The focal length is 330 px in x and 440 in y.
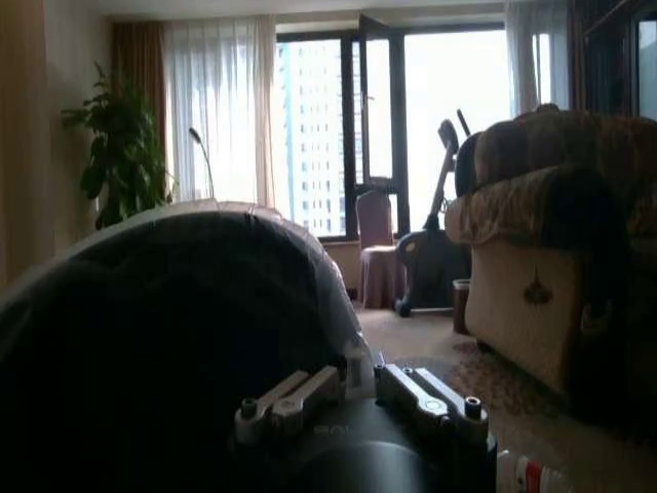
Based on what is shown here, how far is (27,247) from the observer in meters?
2.59

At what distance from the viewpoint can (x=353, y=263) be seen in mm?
3609

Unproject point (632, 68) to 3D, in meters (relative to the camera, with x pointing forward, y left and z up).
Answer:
(3.052, -2.765, 1.265)

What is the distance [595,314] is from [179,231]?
132.1 centimetres

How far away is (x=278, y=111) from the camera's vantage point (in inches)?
141.97

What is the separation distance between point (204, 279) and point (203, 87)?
387.3cm

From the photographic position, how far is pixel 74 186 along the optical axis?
2.83 meters

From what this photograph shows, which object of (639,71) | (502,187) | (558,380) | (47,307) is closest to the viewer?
(47,307)

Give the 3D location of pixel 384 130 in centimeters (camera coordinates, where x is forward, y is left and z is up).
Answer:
(375.7, -59.5, 102.5)

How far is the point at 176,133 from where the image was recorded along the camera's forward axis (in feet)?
11.72

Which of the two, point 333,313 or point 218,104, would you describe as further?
point 218,104

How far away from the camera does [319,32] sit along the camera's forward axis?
12.279 ft

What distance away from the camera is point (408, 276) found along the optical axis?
2825mm

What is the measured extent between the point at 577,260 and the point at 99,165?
128.38 inches

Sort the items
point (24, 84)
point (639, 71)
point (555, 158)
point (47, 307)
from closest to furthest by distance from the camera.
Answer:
point (47, 307) < point (555, 158) < point (24, 84) < point (639, 71)

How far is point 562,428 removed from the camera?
107.5 centimetres

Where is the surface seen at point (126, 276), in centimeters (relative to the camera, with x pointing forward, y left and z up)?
(20.6, 12.7, -1.1)

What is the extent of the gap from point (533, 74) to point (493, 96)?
410 millimetres

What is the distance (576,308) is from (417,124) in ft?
9.70

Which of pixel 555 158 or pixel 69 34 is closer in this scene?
pixel 555 158

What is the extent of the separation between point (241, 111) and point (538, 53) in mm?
3285

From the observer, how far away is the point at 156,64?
3499 millimetres

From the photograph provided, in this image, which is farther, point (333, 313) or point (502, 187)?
point (502, 187)
